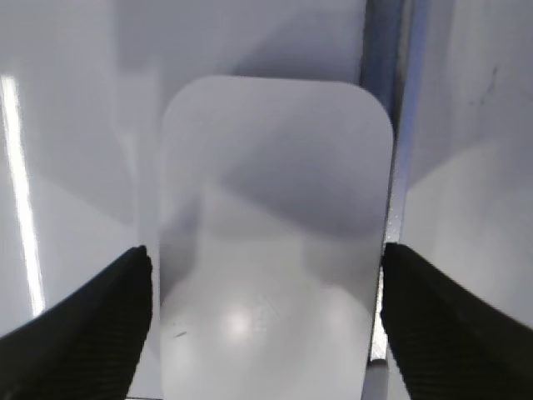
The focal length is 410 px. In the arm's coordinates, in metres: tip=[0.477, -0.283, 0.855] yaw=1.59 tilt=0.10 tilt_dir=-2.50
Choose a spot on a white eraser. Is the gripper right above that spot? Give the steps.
White eraser: pixel (275, 249)
Spot straight below the gripper: (264, 270)
Error right in the picture ≈ 0.003 m
Error up in the picture ≈ 0.011 m
Picture right, in the arm's axes = (cos(yaw), sin(yaw)) = (cos(1.59), sin(1.59)) = (-0.019, 1.000)
Picture up, in the arm's axes = (-sin(yaw), cos(yaw)) = (-1.000, -0.019)
Move = error right × picture right + error up × picture up = 0.003 × (-0.019, 1.000) + 0.011 × (-1.000, -0.019) = (-0.011, 0.003) m
New position = tip + move = (0.477, -0.283) + (-0.011, 0.003) = (0.466, -0.280) m
Length of the move = √((-0.011)² + 0.003²) = 0.011 m
Lined up (within 0.02 m)? 0.011 < 0.02, so yes
